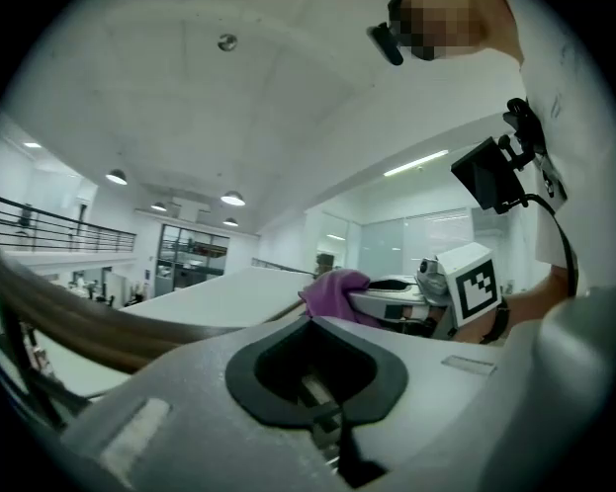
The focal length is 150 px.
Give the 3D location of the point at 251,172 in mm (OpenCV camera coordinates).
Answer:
(-1559, -2047, 3744)

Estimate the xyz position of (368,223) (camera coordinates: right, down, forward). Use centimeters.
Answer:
(147.9, -54.4, 350.3)

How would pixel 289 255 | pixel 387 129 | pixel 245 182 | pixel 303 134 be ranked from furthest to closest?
pixel 245 182 > pixel 289 255 > pixel 303 134 > pixel 387 129

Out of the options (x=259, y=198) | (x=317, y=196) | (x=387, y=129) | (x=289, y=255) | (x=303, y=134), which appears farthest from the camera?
(x=259, y=198)

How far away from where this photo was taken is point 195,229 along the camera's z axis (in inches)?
219.42

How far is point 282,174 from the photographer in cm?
377.6

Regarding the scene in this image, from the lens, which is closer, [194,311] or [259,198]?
[194,311]

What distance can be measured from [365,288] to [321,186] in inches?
78.97

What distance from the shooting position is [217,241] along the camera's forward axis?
6265 mm

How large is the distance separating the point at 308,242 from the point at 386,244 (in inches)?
66.58

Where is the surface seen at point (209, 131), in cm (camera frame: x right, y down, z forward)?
(-208.0, -241.5, 233.1)

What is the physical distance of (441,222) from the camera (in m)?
2.070

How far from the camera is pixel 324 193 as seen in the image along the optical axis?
198.1cm

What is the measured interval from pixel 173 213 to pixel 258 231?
3.606 metres

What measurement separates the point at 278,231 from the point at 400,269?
131.70 inches

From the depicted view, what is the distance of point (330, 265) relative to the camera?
6.031 ft

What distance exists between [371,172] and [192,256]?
24.567ft

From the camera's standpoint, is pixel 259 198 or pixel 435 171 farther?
pixel 259 198

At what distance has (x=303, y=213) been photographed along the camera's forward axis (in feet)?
9.968

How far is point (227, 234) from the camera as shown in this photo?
241.65 inches

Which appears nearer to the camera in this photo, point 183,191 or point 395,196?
point 395,196

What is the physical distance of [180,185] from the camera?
4262 millimetres

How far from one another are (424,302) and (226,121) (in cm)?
359.5
